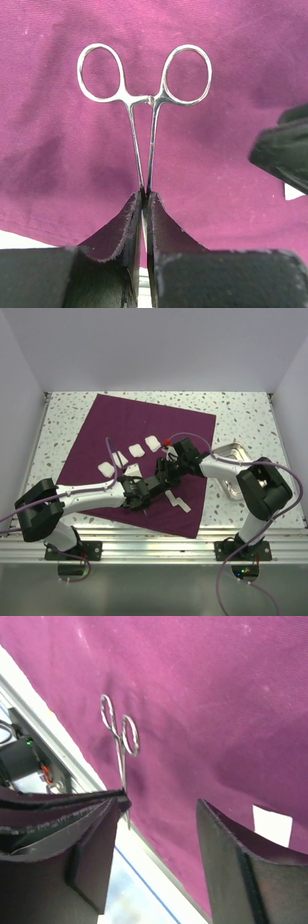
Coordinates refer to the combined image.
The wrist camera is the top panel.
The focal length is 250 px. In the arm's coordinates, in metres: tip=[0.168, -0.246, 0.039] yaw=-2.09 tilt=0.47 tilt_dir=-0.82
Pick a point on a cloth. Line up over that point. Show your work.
Cloth: pixel (35, 128)
Going straight down, the gripper lands at: (143, 179)
Offset right in the picture ≈ -0.063 m
Offset up in the picture ≈ 0.038 m
Picture right, in the arm's axes = (cos(yaw), sin(yaw)) = (cos(-2.09), sin(-2.09)) = (-0.496, -0.868)
Picture up, in the arm's axes = (-sin(yaw), cos(yaw)) = (0.868, -0.496)
Move = offset right × picture right + offset up × picture up = -0.063 × (-0.496, -0.868) + 0.038 × (0.868, -0.496) = (0.064, 0.036) m
Goal = tip + move = (0.168, -0.246) + (0.064, 0.036) = (0.232, -0.210) m
Distance to move = √(0.064² + 0.036²) = 0.073 m
Already lined up (within 0.02 m)? 0.073 ≥ 0.02, so no
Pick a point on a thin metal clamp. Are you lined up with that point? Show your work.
Thin metal clamp: pixel (146, 98)
Going straight down, the gripper lands at: (143, 179)
Offset right in the picture ≈ 0.002 m
Offset up in the picture ≈ 0.054 m
Picture right, in the arm's axes = (cos(yaw), sin(yaw)) = (cos(-2.09), sin(-2.09)) = (-0.496, -0.868)
Picture up, in the arm's axes = (-sin(yaw), cos(yaw)) = (0.868, -0.496)
Move = offset right × picture right + offset up × picture up = 0.002 × (-0.496, -0.868) + 0.054 × (0.868, -0.496) = (0.046, -0.029) m
Goal = tip + move = (0.168, -0.246) + (0.046, -0.029) = (0.214, -0.275) m
Distance to move = √(0.046² + (-0.029)²) = 0.054 m
Lined up (within 0.02 m)? 0.054 ≥ 0.02, so no
